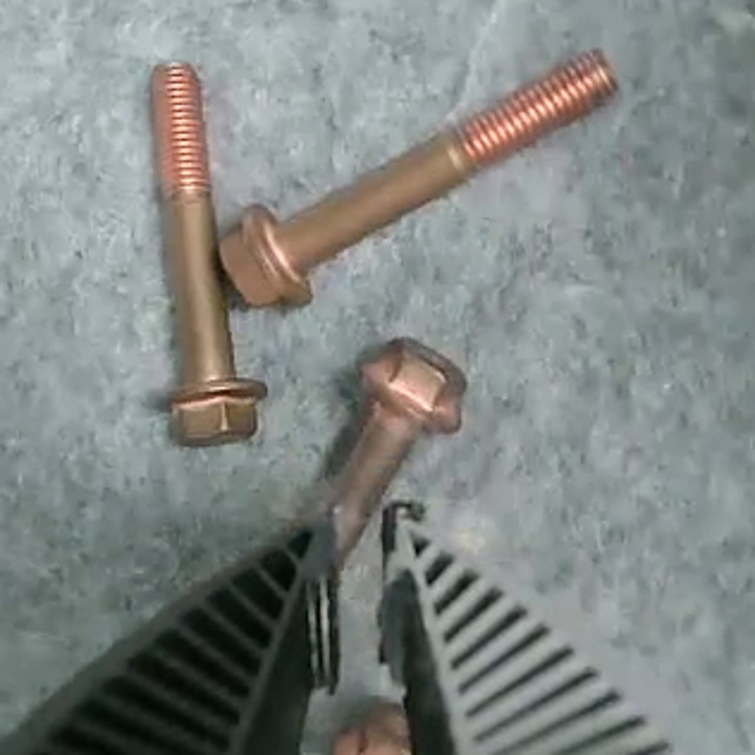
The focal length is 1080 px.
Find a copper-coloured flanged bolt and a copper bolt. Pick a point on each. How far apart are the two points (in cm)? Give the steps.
Copper-coloured flanged bolt: pixel (213, 404), depth ≈ 19.6 cm
Copper bolt: pixel (266, 256), depth ≈ 19.1 cm
Gap across the image ≈ 2.8 cm
Depth gap = 19.6 - 19.1 = 0.5 cm
Straight-line distance = √(gap across the image² + depth gap²) = √(2.8² + 0.5²) = 2.8 cm
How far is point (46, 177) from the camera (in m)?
0.228
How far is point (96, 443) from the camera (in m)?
0.219
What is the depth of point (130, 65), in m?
0.221
